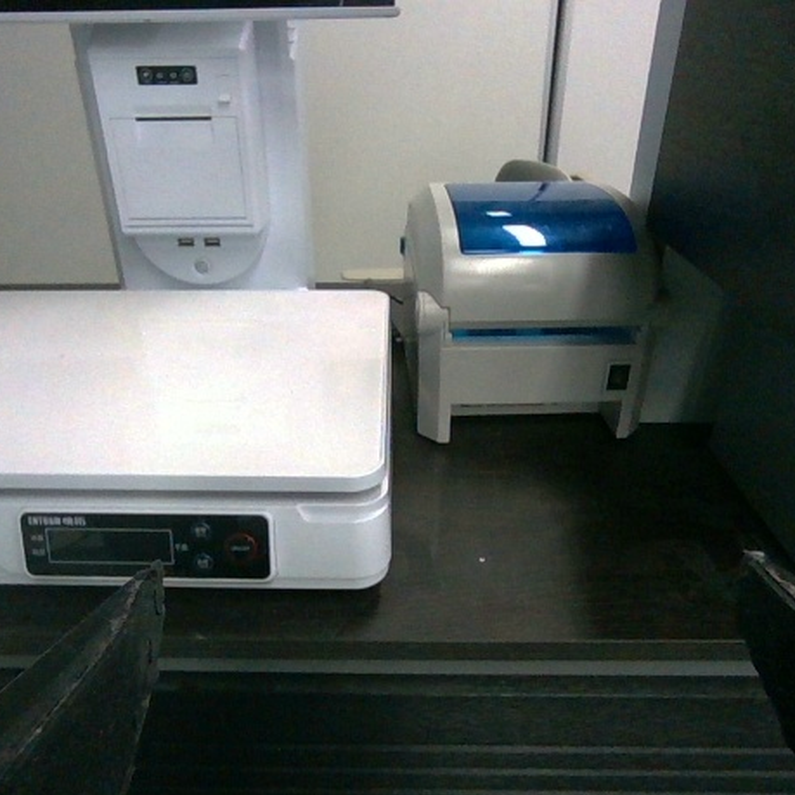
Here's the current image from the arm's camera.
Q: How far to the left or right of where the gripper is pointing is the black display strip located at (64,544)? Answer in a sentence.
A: The left/right gap between the gripper fingers and the black display strip located at (64,544) measures 177 millimetres to the left.
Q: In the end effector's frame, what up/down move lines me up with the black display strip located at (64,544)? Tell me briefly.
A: Move 165 millimetres down.
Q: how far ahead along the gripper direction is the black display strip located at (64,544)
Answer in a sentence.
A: Measured along the approach axis, the fingertips are short of the black display strip located at (64,544) by 209 millimetres.
